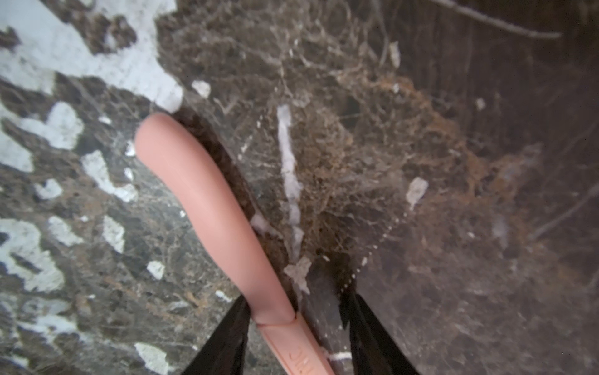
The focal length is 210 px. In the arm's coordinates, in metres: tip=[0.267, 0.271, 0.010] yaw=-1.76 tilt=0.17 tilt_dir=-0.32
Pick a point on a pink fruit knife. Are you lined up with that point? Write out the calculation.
Pink fruit knife: at (207, 207)
Going straight down, the gripper lands at: (298, 308)
Gap right in the image ~ -0.031 m
Gap up in the image ~ 0.049 m
Image right, in the arm's axes = (cos(yaw), sin(yaw)) = (cos(-1.76), sin(-1.76)) = (-0.188, -0.982)
Image up, in the arm's axes = (-sin(yaw), cos(yaw)) = (0.982, -0.188)
Move = gap right * image right + gap up * image up = -0.031 * (-0.188, -0.982) + 0.049 * (0.982, -0.188) = (0.054, 0.021) m
Goal = tip + move = (0.267, 0.271) + (0.054, 0.021) = (0.321, 0.292) m
Length of the move = sqrt(0.054**2 + 0.021**2) = 0.058 m
Lined up (within 0.02 m)? 0.058 >= 0.02, so no
